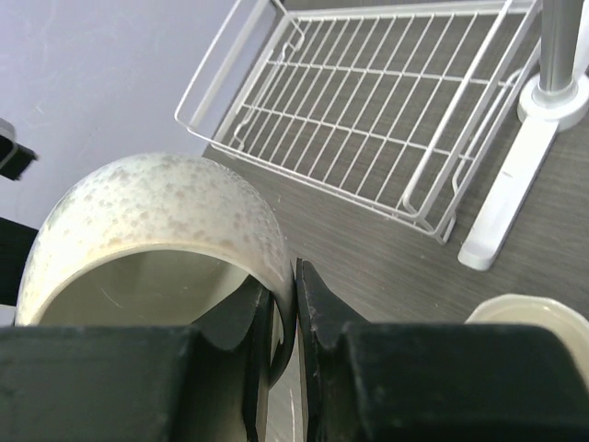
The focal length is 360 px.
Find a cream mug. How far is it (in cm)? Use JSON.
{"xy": [156, 237], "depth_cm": 9.5}
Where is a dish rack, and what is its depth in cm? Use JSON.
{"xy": [354, 97], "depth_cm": 52.8}
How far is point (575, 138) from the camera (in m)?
0.348
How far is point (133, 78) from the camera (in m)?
0.637
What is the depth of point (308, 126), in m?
0.564
